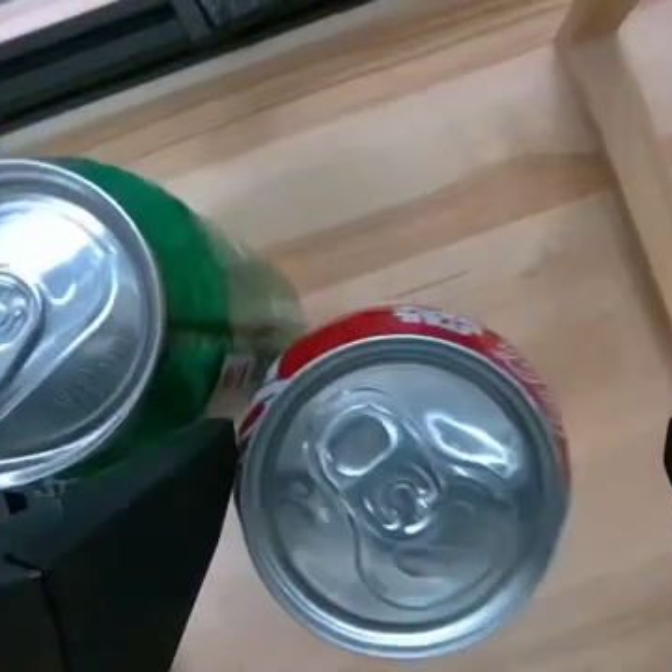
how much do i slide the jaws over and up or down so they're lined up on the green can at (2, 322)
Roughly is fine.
8cm to the left / 2cm up
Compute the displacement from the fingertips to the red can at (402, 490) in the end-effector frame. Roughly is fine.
1cm to the left / 0cm down / 1cm back
